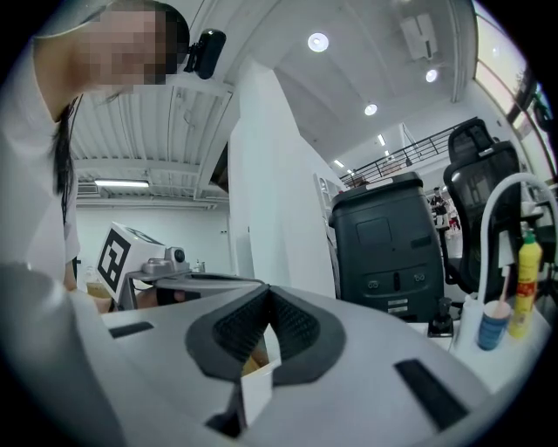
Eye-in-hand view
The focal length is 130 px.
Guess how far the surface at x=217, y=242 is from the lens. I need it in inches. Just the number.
143.2
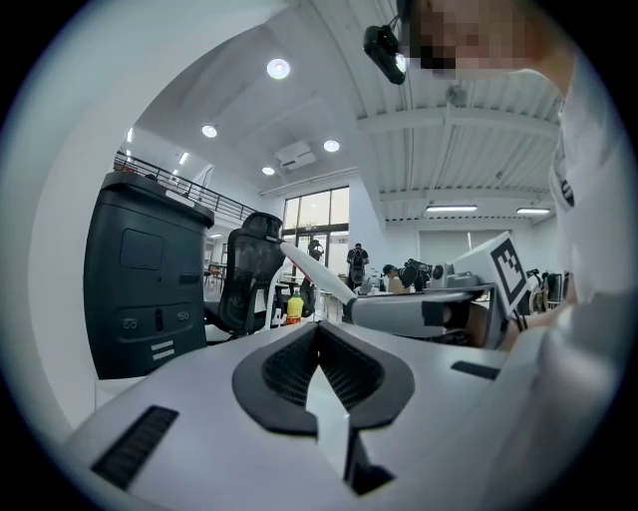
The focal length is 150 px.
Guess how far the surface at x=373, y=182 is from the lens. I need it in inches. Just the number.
99.2
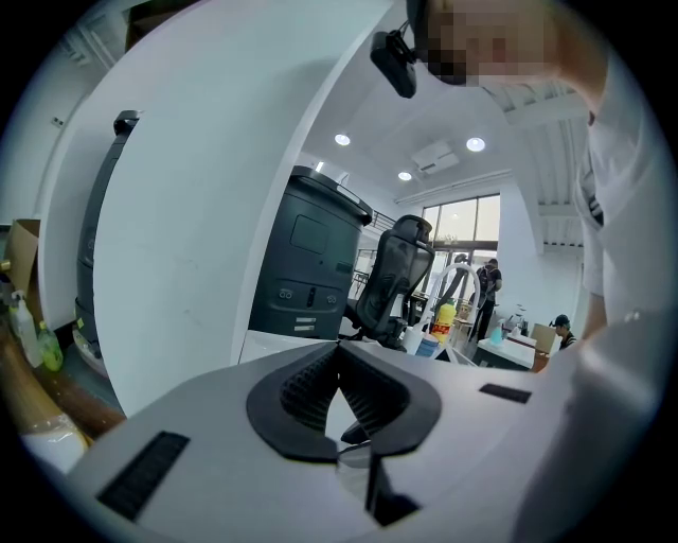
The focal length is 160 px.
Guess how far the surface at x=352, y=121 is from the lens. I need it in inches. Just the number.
154.2
